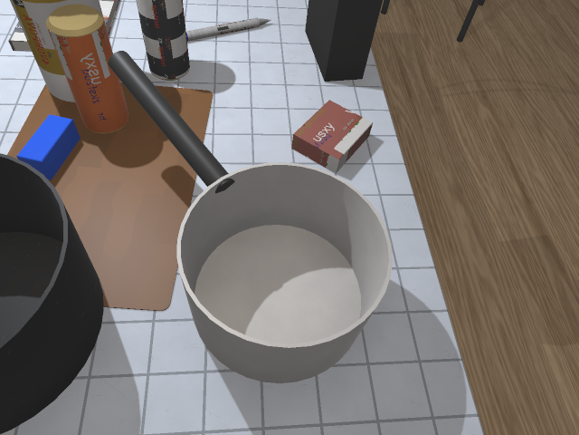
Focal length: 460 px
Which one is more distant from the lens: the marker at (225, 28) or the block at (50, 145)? the marker
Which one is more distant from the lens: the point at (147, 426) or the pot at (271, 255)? the pot at (271, 255)
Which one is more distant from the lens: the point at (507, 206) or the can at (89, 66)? the point at (507, 206)
